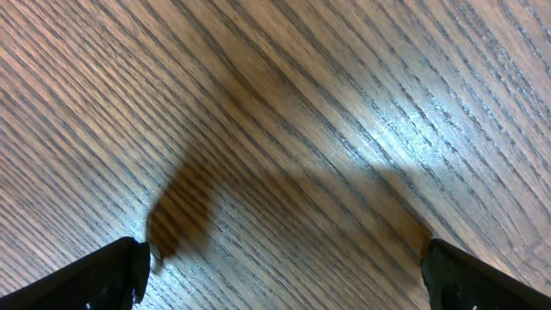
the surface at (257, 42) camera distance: 8.6 centimetres
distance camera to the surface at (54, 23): 8.8 centimetres
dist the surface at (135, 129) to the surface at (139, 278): 5.2 centimetres
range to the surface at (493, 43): 8.3 centimetres
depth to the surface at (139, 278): 9.8 centimetres
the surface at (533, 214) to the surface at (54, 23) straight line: 16.8 centimetres
